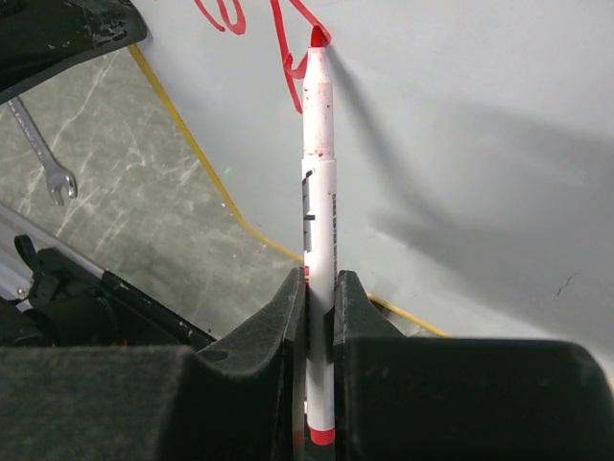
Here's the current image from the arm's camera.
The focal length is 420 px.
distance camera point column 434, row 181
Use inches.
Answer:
About 5.4 inches.
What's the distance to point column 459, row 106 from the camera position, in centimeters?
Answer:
About 10.4 centimeters.
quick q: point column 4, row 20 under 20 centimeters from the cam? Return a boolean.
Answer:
True
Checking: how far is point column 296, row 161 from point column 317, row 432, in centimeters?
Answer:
About 10.8 centimeters.
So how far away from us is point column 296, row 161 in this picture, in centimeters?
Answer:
About 18.5 centimeters.
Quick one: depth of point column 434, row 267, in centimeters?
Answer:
About 19.3 centimeters.
